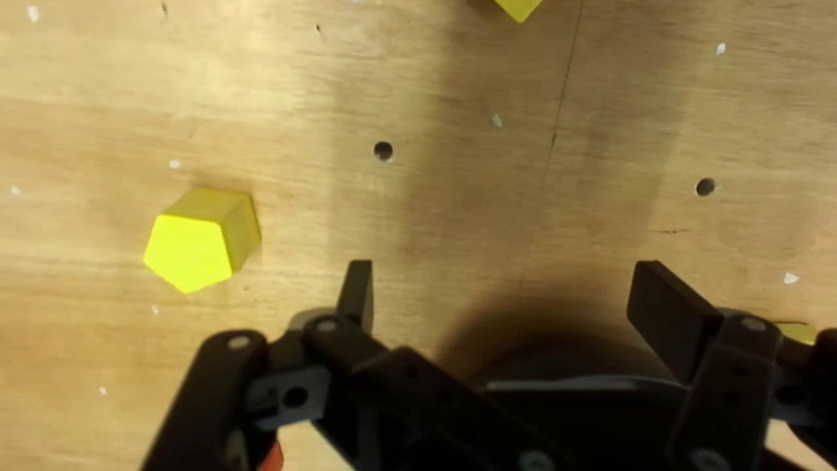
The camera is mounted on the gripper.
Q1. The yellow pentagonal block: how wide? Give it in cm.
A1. 5.5 cm

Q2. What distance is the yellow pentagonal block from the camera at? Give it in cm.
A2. 20.7 cm

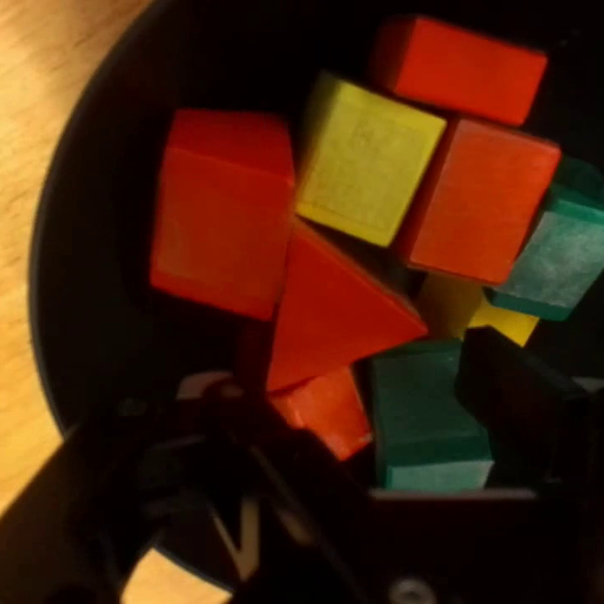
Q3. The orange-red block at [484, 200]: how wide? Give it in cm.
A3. 2.8 cm

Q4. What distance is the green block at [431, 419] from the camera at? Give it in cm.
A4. 16.5 cm

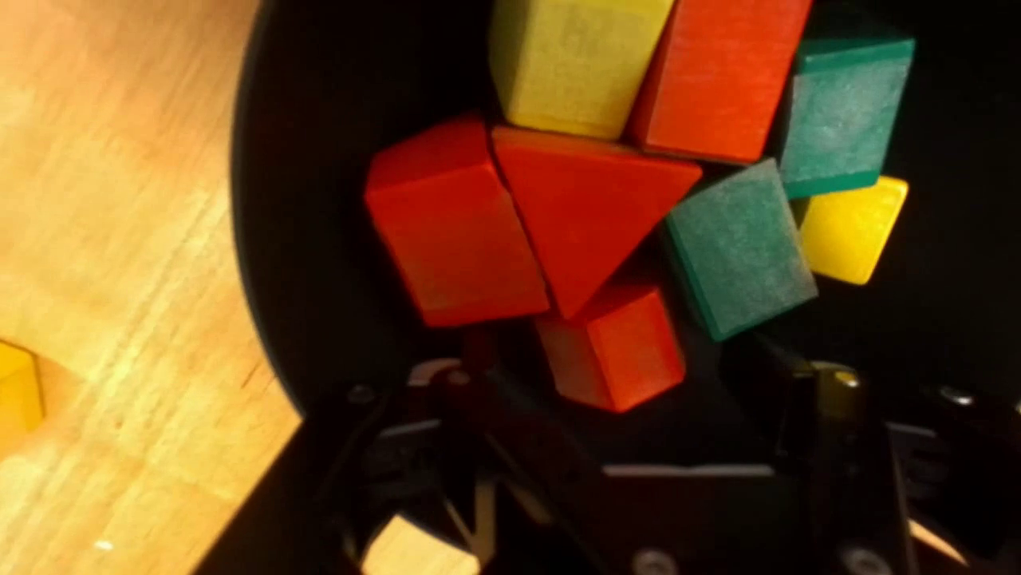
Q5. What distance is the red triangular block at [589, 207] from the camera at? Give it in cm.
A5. 12.4 cm

